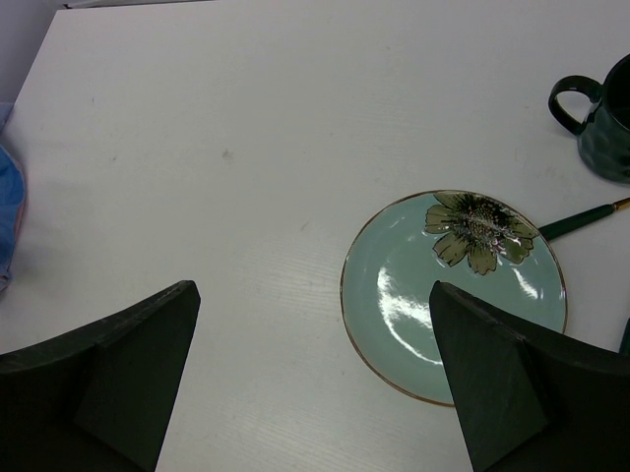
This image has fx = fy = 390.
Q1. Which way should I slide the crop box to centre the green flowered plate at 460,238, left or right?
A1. Right

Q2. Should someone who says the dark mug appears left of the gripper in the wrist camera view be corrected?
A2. Yes

